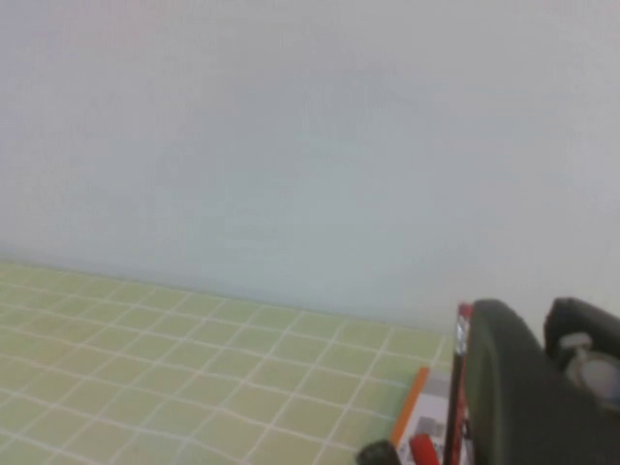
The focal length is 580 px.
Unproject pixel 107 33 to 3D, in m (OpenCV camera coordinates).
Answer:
(-0.192, -0.203, 0.581)

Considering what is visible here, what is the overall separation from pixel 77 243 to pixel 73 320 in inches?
5.35

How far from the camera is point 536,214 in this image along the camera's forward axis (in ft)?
1.531

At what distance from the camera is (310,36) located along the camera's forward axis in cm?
48.8

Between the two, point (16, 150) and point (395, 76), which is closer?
point (395, 76)

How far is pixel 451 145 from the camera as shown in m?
0.475

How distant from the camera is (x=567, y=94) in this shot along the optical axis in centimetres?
42.1

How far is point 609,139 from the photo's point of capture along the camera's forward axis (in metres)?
0.421

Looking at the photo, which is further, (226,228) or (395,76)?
(226,228)

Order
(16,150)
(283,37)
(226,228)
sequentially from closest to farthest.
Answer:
(283,37)
(226,228)
(16,150)

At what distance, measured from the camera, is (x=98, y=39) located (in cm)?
59.0

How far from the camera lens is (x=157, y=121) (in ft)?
1.985

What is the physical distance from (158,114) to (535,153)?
0.363m

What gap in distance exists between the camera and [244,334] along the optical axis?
57.5 cm

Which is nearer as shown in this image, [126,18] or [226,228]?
[126,18]

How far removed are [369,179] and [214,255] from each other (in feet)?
0.707

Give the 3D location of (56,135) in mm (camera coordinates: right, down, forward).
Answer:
(-284, -120, 682)

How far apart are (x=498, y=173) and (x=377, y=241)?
0.420 ft

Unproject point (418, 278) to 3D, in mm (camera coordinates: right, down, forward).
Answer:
(107, 36, 540)

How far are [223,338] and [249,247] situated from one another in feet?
0.338

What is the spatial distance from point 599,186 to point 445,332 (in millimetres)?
184

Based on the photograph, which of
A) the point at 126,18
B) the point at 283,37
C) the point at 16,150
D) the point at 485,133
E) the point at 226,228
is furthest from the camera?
the point at 16,150

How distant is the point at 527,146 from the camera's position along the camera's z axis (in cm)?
44.8
